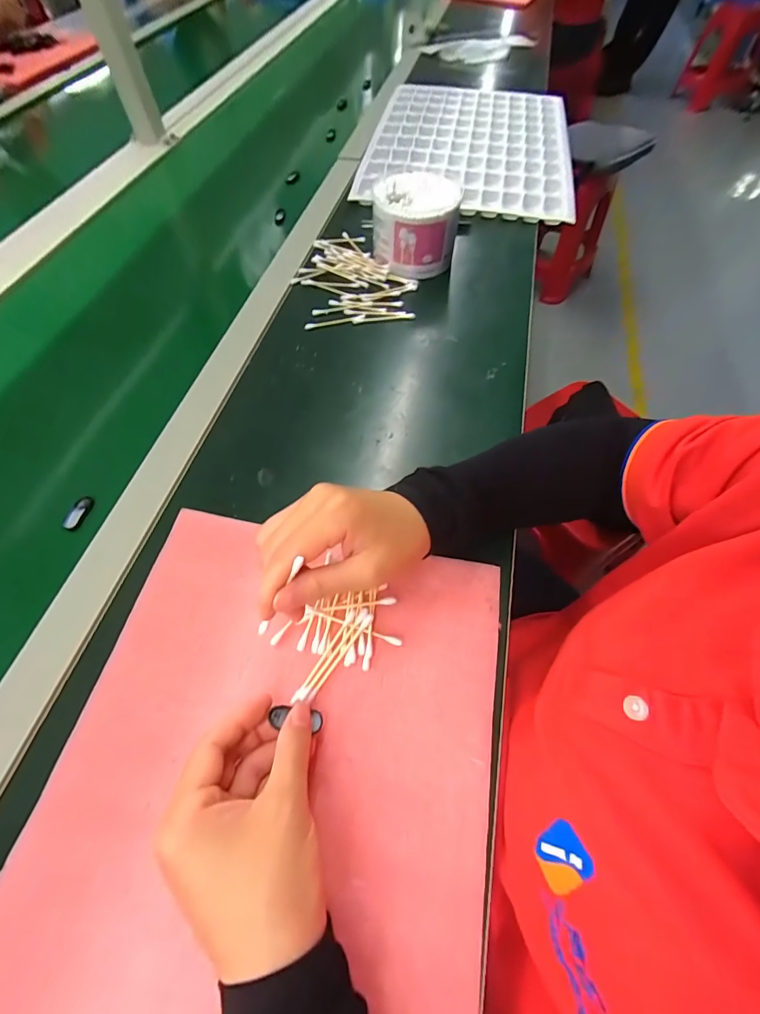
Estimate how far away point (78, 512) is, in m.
0.345
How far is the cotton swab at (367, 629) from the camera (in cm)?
28.2
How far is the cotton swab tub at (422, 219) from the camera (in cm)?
51.4
